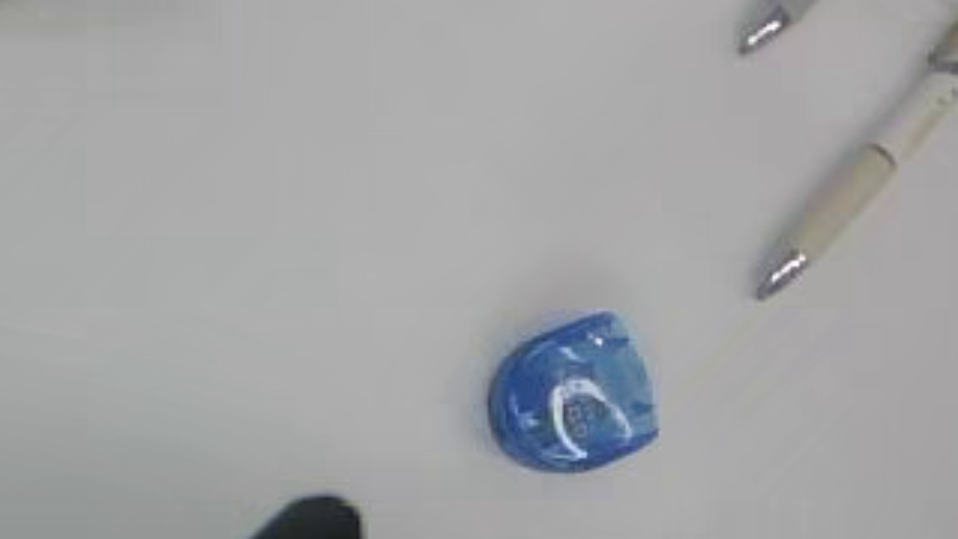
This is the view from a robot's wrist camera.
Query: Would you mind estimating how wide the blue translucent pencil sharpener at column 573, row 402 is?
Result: 40 mm
